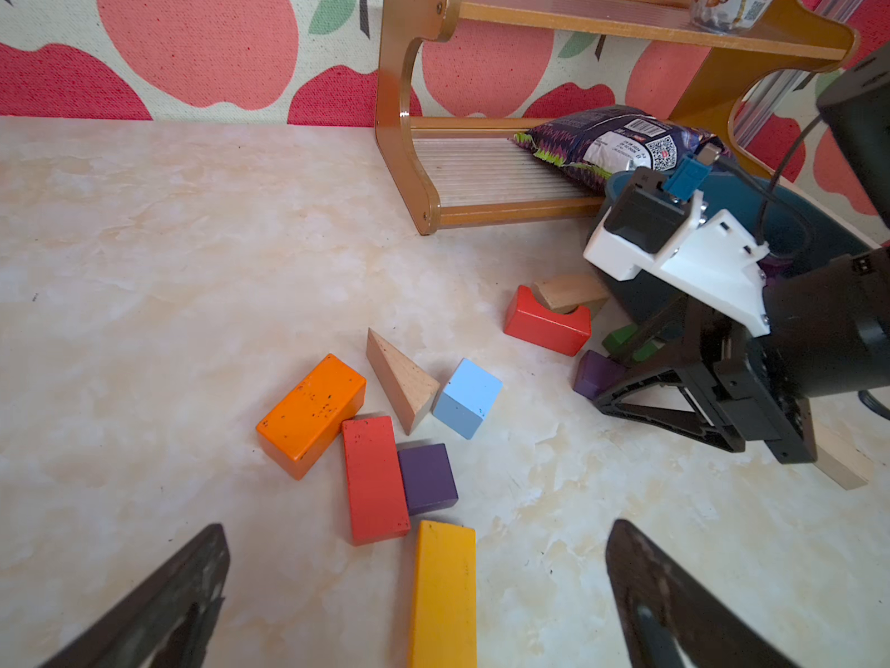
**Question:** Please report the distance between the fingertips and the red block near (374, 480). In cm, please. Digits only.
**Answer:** 11.2

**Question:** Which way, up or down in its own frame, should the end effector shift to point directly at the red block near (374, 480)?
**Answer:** down

